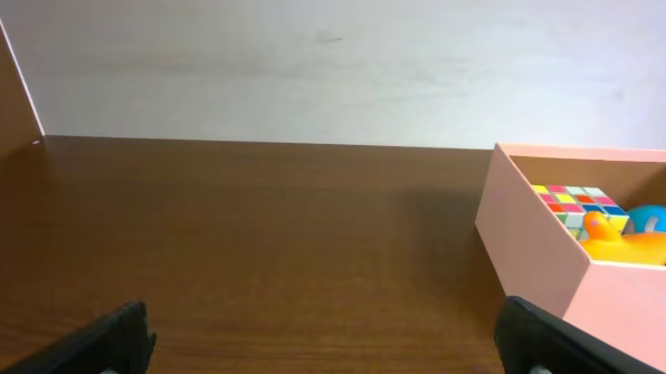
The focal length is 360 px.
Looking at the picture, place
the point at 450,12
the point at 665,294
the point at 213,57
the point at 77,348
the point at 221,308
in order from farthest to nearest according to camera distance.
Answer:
the point at 213,57, the point at 450,12, the point at 221,308, the point at 665,294, the point at 77,348

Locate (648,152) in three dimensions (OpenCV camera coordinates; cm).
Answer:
(32.0, -3.5, 36.8)

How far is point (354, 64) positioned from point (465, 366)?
0.438 metres

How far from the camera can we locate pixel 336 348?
279 mm

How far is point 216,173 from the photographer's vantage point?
0.527 meters

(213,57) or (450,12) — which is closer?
(450,12)

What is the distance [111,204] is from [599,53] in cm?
71.1

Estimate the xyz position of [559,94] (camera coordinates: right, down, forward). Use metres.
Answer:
(0.353, -0.144, 0.567)

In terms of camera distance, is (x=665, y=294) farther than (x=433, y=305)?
No

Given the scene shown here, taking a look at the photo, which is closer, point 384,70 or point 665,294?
point 665,294

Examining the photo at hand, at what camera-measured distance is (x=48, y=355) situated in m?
0.064

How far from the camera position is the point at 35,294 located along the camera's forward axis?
12.58 inches

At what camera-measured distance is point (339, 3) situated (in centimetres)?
51.7

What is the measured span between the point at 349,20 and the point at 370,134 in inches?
7.12

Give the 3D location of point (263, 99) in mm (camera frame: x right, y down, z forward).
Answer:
(-114, -142, 592)

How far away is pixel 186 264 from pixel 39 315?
0.122 meters

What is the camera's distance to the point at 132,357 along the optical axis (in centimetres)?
8.5

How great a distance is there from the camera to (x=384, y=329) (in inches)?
11.64

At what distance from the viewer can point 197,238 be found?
1.295 feet

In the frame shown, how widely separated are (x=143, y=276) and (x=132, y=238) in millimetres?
70

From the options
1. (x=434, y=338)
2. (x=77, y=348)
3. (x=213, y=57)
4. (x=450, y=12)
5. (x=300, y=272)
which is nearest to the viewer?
(x=77, y=348)

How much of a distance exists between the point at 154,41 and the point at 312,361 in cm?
52.4

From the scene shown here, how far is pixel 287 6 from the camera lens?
1.713 ft
